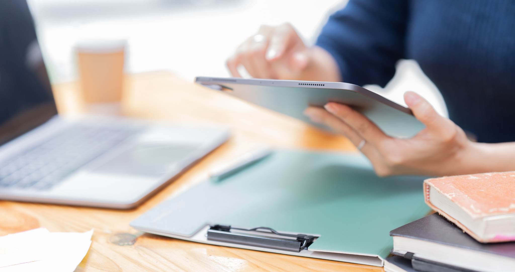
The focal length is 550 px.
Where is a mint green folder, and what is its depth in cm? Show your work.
Position in the image: (299, 206)
Edges: (130, 224), (427, 206)
Size in pixels = √((427 - 130)² + (224 - 206)²) = 298 px
Physical size ≈ 27.3 cm
Distance = focal length · physical size / size in pixels = 550 · 27.3 / 298 = 50.4 cm
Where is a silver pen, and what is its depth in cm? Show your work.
Position in the image: (240, 163)
Edges: (210, 177), (270, 148)
Size in pixels = √((270 - 210)² + (177 - 148)²) = 67 px
Physical size ≈ 7.2 cm
Distance = focal length · physical size / size in pixels = 550 · 7.2 / 67 = 59.1 cm
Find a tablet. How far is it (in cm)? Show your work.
Position in the image: (318, 96)
Edges: (195, 78), (424, 126)
Size in pixels = √((424 - 195)² + (126 - 78)²) = 234 px
Physical size ≈ 20.2 cm
Distance = focal length · physical size / size in pixels = 550 · 20.2 / 234 = 47.5 cm
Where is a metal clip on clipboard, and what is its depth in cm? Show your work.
Position in the image: (260, 239)
Edges: (207, 233), (311, 243)
Size in pixels = √((311 - 207)² + (243 - 233)²) = 104 px
Physical size ≈ 8.5 cm
Distance = focal length · physical size / size in pixels = 550 · 8.5 / 104 = 45.0 cm
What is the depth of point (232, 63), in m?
0.651
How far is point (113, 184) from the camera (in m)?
0.552
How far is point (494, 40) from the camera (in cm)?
62.0
